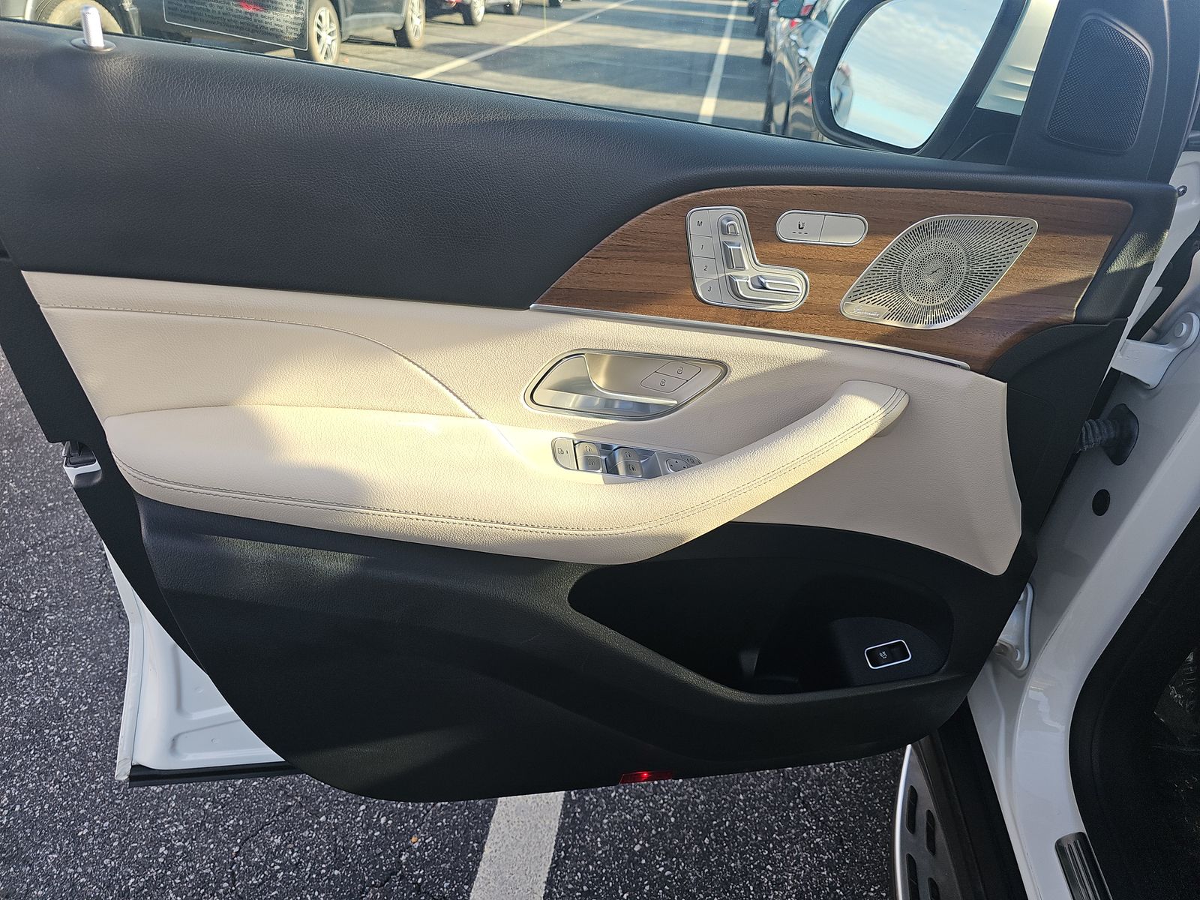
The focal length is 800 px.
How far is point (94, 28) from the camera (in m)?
0.50
